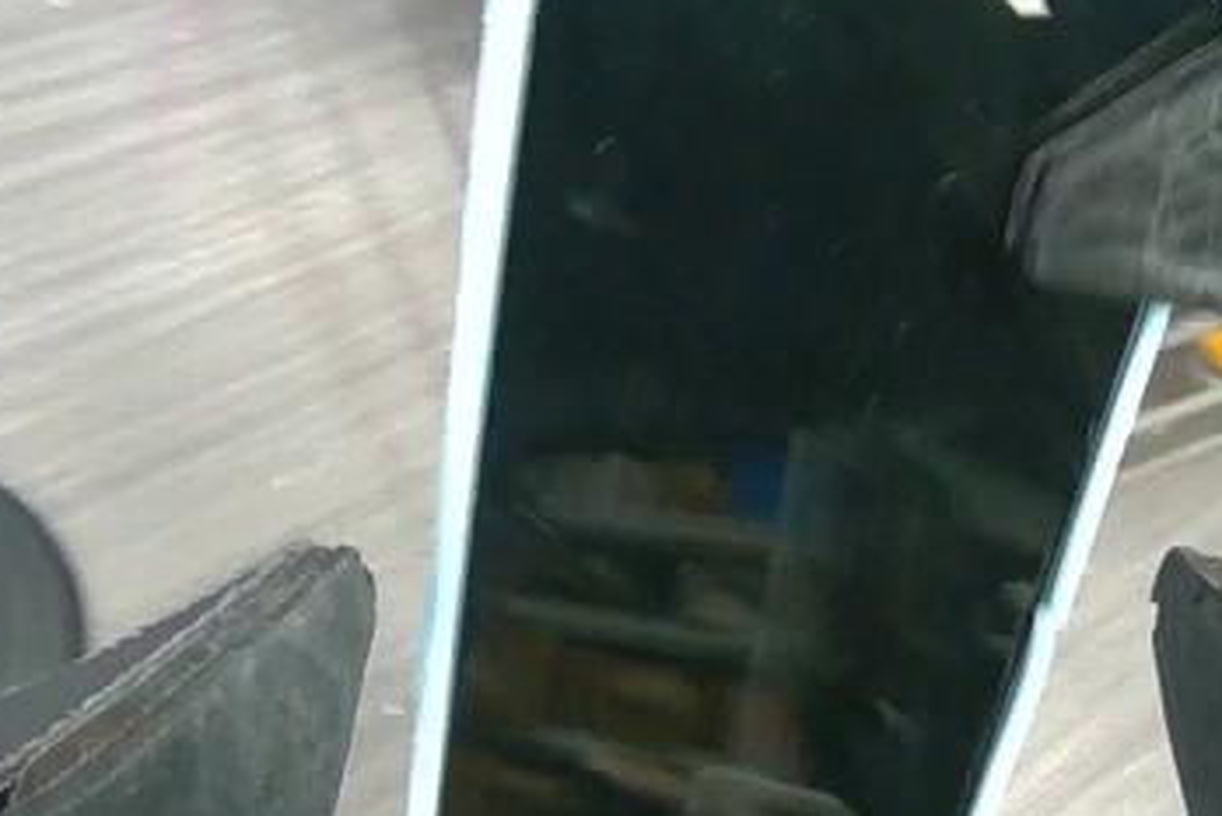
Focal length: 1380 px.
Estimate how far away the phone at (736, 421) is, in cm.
15.2
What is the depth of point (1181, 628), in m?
0.143
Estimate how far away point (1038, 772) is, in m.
0.471
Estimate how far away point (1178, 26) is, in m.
0.136
